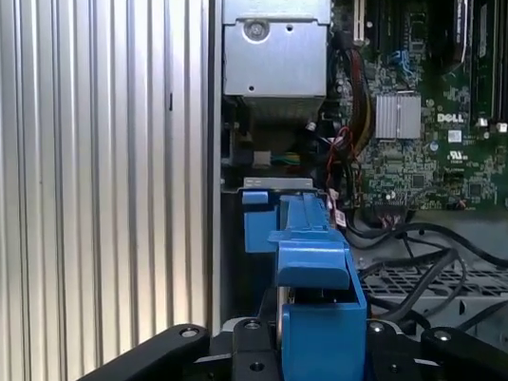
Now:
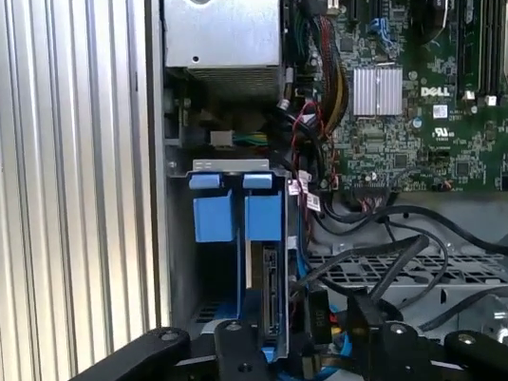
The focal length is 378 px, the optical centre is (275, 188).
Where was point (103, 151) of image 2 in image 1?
[137, 166]
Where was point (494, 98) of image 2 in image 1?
[505, 125]
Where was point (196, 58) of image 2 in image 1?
[251, 88]
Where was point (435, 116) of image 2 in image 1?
[450, 140]
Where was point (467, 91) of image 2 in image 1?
[480, 118]
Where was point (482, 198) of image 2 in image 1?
[493, 217]
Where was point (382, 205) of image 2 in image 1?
[400, 222]
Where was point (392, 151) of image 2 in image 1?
[410, 172]
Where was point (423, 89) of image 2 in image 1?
[440, 116]
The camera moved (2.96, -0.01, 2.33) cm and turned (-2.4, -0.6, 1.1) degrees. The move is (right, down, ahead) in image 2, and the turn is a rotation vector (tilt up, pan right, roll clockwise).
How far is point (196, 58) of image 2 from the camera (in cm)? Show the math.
Same point in image 1: (251, 88)
Lens distortion: small
Corrected for the turn = (251, 88) rotated by (2.4, 0.6, -1.1) degrees = (253, 71)
Disparity in x = 253 − 196 = 57 px
Pixels from centre = 253 − 275 = -22 px
Depth = (focal length × move right − pixels from centre × move ahead) / disparity = (378 × 2.96 − (-22) × 2.33) / 57 = (1118.88 − (-51.26)) / 57 = 1170.14 / 57 = 20.5 cm
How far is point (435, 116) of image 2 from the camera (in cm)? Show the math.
Same point in image 1: (450, 140)
Lens distortion: small
Corrected for the turn = (450, 140) rotated by (2.4, 0.6, -1.1) degrees = (455, 120)
Disparity in x = 455 − 435 = 20 px
Pixels from centre = 455 − 275 = 180 px
Depth = (focal length × move right − pixels from centre × move ahead) / disparity = (378 × 2.96 − 180 × 2.33) / 20 = (1118.88 − 419.4) / 20 = 699.48 / 20 = 35.0 cm
